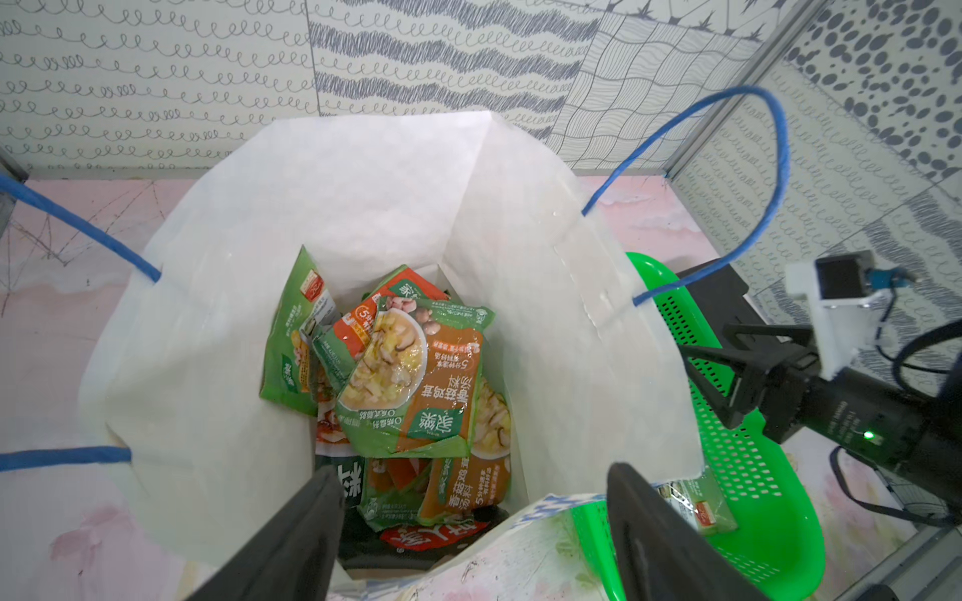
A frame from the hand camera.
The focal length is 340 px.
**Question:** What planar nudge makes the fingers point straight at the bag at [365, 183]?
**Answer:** 0.087 metres to the left, 0.040 metres up

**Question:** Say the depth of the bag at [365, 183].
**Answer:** 0.270 metres

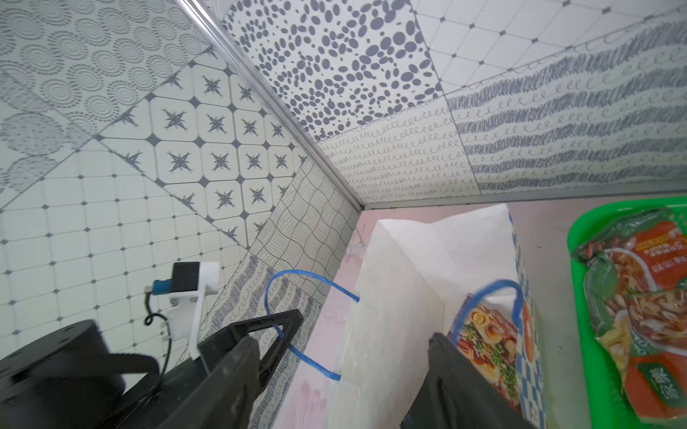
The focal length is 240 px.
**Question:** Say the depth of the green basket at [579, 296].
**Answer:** 0.299 metres

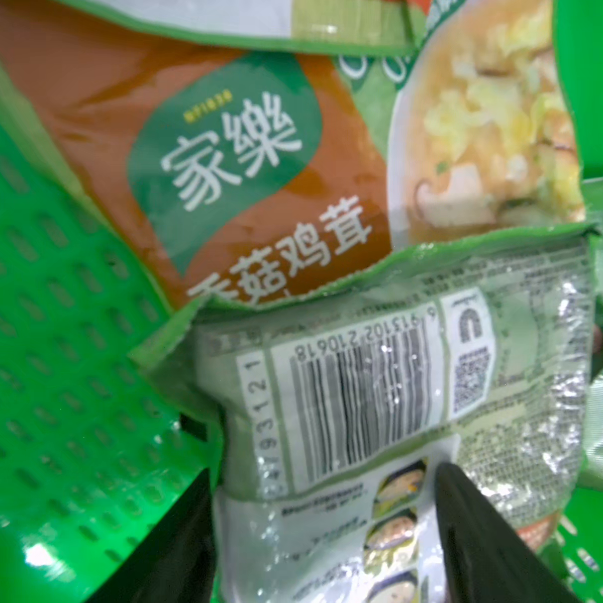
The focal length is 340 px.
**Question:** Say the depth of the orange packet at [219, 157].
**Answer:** 0.070 metres

